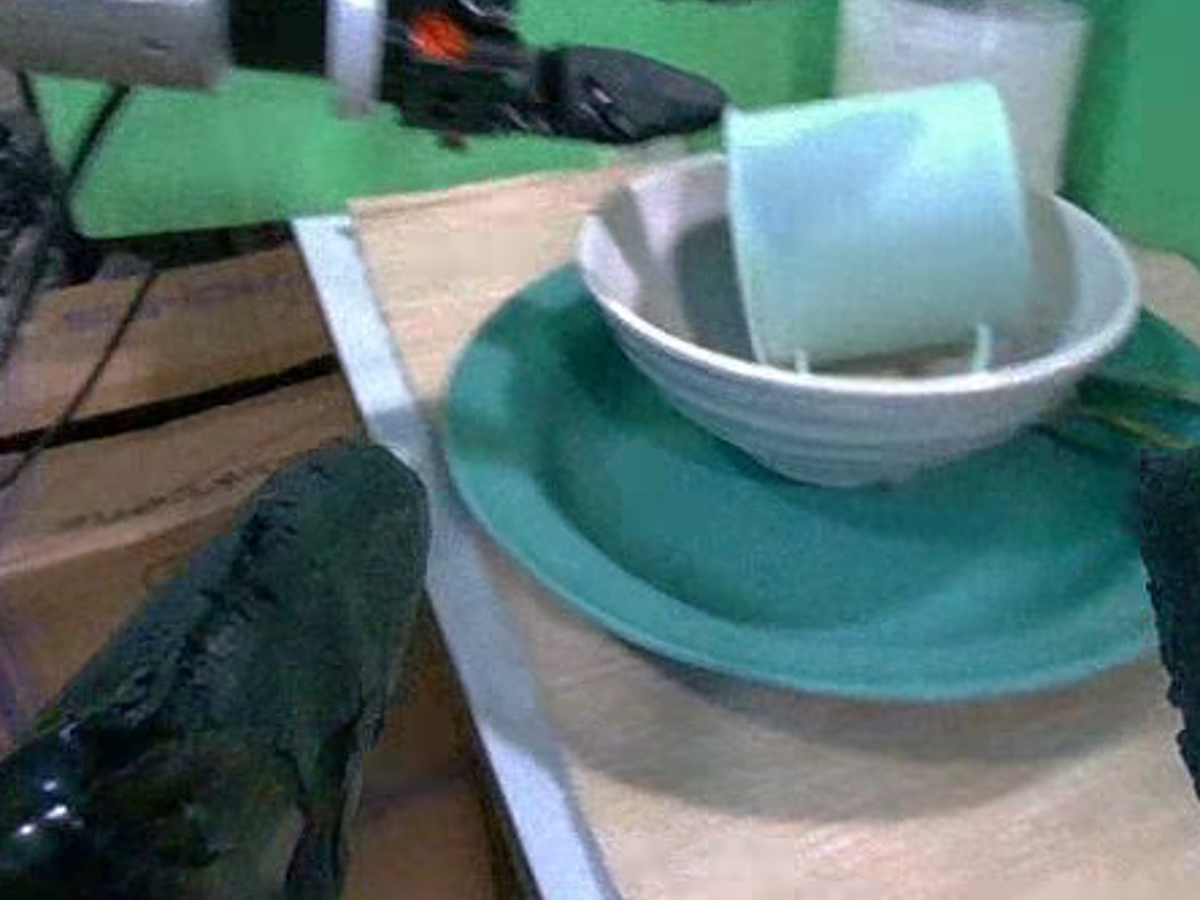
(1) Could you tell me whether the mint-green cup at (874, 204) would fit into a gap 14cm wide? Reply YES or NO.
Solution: YES
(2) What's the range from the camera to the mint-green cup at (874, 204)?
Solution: 29.4cm.
